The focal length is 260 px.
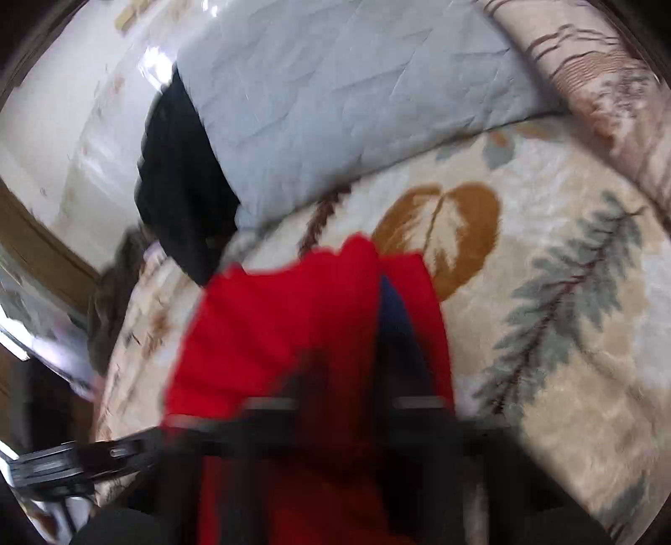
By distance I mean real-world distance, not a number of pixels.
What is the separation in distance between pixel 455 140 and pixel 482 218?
0.424 ft

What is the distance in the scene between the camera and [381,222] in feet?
0.737

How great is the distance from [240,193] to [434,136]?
0.236 metres

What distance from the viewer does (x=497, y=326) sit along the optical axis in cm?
13.1

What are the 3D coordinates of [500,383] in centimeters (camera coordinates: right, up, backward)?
(8.7, -5.2, -11.4)

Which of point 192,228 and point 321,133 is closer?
point 321,133

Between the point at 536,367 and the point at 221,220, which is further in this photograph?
the point at 221,220

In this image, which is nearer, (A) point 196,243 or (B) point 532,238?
(B) point 532,238

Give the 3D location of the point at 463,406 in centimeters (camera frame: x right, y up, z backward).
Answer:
(6.8, -6.6, -12.0)

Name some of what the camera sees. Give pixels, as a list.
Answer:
- red garment [273,335]

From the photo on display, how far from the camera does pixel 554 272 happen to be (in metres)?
0.119

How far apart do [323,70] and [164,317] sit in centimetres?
46.0

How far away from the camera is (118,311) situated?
528 mm

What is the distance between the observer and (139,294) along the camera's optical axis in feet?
1.641

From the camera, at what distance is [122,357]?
43.8 cm

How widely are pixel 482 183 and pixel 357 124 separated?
13.7cm

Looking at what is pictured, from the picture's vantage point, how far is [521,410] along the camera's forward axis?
0.325ft

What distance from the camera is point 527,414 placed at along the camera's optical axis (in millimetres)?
95
